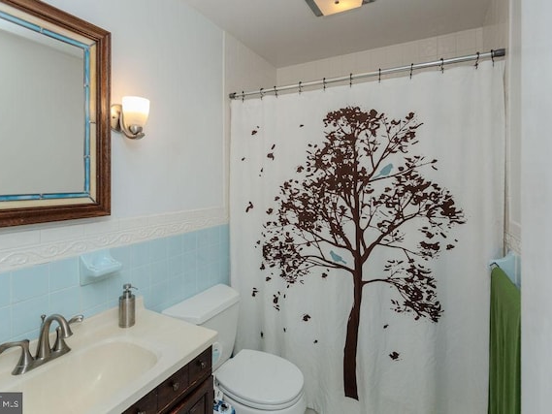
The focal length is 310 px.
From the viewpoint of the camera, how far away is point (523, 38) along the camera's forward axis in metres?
0.52

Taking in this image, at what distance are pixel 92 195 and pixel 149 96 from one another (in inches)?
23.2

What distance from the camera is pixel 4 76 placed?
101 centimetres

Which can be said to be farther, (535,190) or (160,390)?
(160,390)

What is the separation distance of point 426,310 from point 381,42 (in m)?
1.83

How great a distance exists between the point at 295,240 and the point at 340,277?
1.14 feet

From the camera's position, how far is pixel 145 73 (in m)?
1.51

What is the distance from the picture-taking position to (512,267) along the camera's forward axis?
1301 millimetres

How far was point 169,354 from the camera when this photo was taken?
1.12 meters

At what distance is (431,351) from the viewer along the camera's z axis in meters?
1.65

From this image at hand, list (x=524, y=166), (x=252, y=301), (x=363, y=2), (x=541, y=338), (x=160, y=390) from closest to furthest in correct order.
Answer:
(x=541, y=338) < (x=524, y=166) < (x=160, y=390) < (x=363, y=2) < (x=252, y=301)

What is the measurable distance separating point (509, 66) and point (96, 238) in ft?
6.26

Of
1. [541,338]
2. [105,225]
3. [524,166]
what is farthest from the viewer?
[105,225]

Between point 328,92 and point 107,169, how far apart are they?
1.26 m

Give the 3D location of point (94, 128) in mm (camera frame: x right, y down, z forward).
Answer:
(-753, -326, 1257)

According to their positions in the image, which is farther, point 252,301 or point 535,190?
point 252,301

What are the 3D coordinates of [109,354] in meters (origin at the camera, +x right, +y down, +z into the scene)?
(-0.65, 0.57, 1.18)

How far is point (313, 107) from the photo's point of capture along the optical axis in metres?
1.85

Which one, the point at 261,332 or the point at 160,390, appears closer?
the point at 160,390

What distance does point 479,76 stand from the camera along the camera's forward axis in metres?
1.49

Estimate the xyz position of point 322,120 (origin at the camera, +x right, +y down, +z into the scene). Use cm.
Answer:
(27, -51, 183)

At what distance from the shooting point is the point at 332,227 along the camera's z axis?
1.82 meters

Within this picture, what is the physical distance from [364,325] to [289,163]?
3.43 ft
